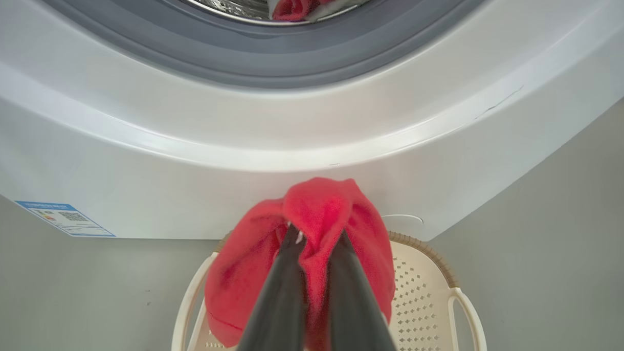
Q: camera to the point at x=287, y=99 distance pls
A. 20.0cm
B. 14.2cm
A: A. 20.0cm
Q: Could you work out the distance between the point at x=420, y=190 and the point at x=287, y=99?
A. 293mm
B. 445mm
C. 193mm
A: C. 193mm
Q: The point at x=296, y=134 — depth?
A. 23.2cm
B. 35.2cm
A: A. 23.2cm
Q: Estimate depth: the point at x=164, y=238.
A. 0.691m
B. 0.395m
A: B. 0.395m
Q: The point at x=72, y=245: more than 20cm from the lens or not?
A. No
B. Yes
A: B. Yes
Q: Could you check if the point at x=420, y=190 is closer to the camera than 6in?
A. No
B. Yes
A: A. No
